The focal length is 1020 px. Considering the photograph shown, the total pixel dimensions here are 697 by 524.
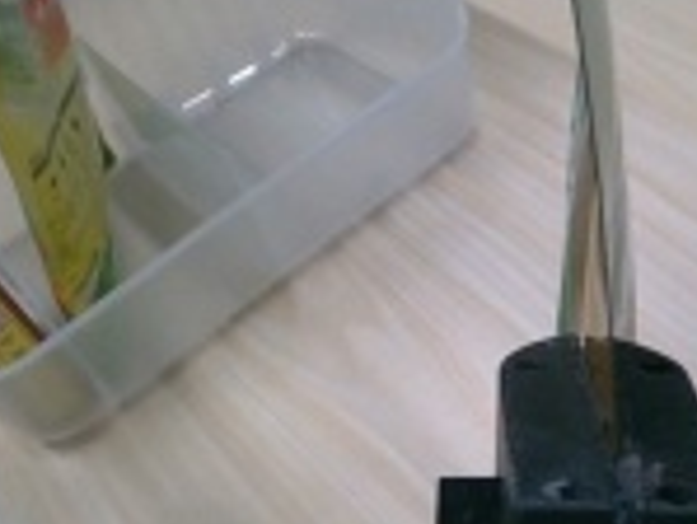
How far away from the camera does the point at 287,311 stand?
385 millimetres

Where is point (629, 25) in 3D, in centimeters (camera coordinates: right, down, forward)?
(12.4, -10.4, 44.4)

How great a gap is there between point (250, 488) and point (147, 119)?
0.20 m

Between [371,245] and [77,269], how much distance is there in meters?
0.11

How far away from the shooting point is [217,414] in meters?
0.36

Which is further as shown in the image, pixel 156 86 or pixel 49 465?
pixel 156 86

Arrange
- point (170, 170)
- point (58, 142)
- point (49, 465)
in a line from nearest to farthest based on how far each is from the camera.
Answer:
point (58, 142), point (49, 465), point (170, 170)

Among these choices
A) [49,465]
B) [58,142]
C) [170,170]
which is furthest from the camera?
[170,170]

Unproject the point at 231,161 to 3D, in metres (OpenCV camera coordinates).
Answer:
(-0.049, -0.043, 0.456)

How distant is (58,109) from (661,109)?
22.5cm

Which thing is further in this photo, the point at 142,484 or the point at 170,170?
the point at 170,170

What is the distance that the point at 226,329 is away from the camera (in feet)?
1.27

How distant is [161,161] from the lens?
0.47 meters

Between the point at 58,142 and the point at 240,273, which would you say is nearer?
the point at 58,142

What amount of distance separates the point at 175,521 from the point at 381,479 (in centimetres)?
6.9

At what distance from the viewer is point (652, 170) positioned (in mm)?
379

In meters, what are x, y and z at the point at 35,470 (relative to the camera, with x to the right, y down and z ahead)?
(-0.109, 0.074, 0.368)

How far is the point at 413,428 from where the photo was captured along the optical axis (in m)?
0.33

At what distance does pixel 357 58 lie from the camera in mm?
481

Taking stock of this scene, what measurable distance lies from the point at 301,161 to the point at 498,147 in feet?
0.31

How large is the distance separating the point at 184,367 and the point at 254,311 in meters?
0.03

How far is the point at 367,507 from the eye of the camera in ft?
1.03

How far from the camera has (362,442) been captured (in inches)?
13.13
